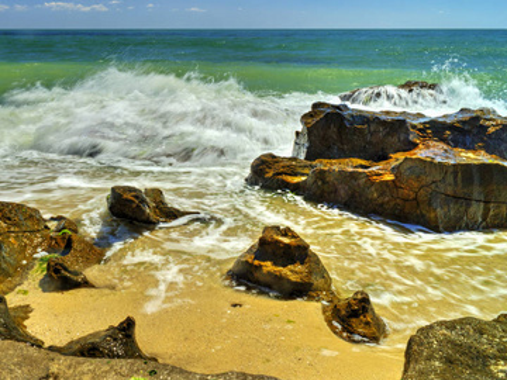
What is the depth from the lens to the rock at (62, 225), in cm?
520.7
